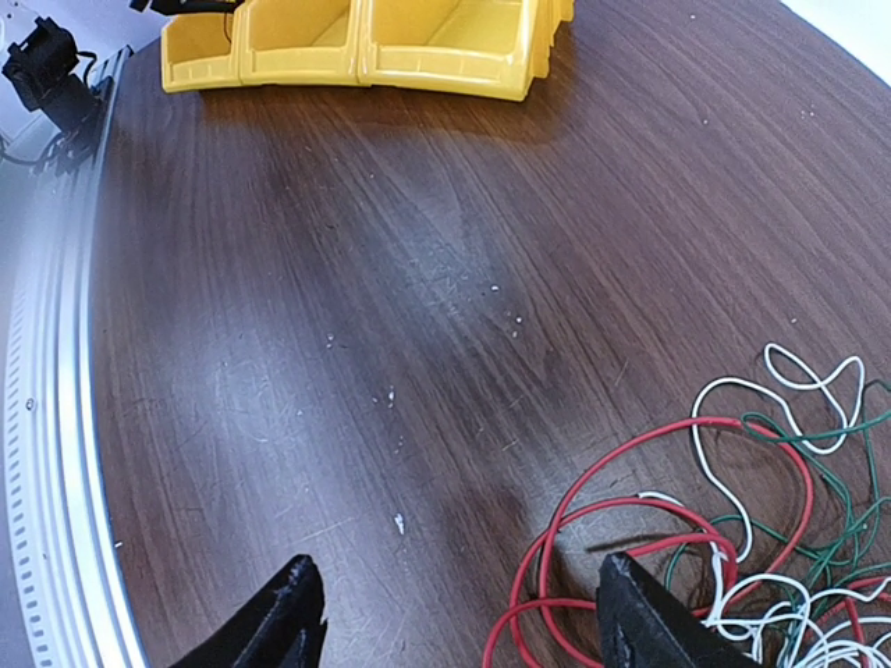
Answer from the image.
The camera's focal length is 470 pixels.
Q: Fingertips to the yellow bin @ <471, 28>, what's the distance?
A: roughly 15.7 inches
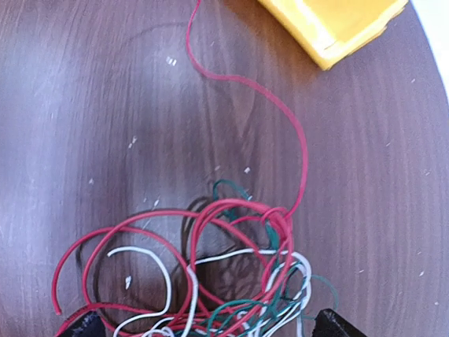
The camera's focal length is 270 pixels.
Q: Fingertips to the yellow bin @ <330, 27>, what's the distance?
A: roughly 10.1 inches
